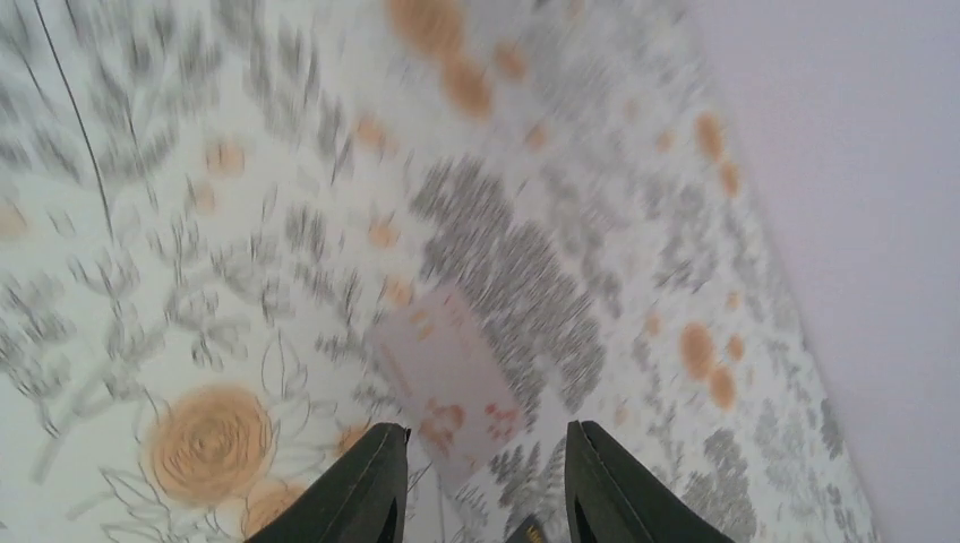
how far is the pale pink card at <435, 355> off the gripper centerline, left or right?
0.027 metres left
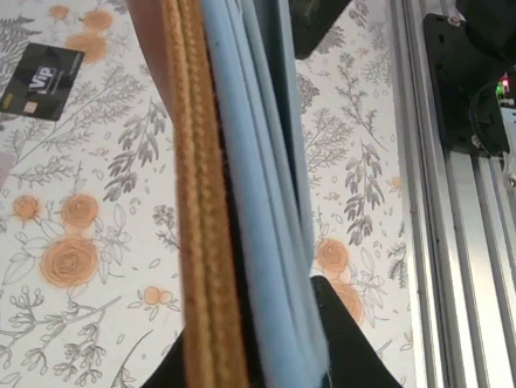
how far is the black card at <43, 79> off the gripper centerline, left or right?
0.207 metres left
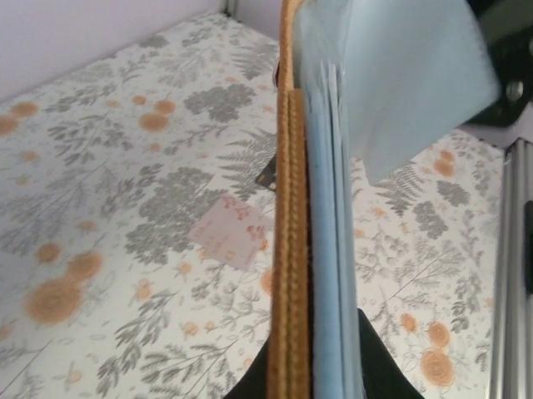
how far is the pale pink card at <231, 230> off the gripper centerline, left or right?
0.112 metres left
